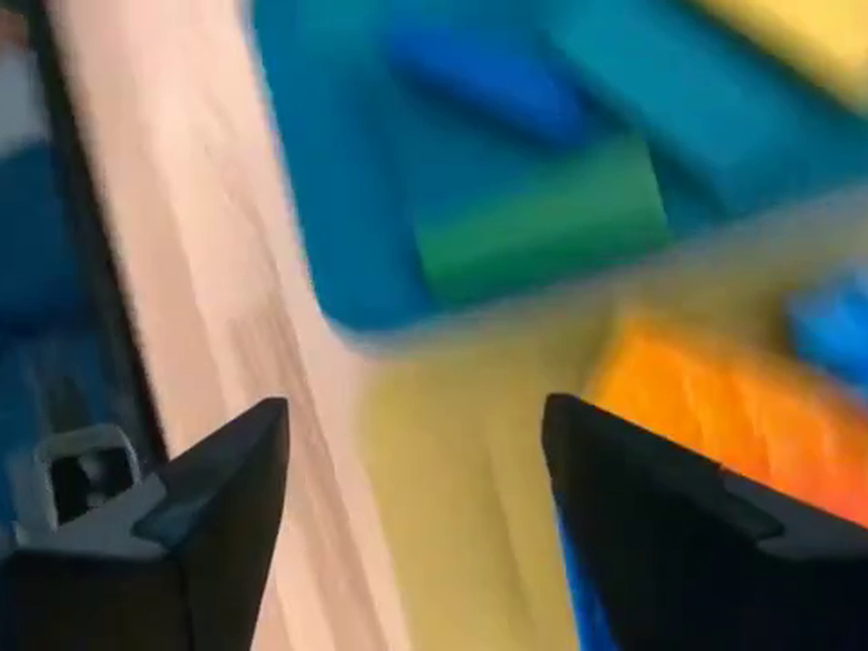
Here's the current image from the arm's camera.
The green block is located ten centimetres from the end effector's fingertips.
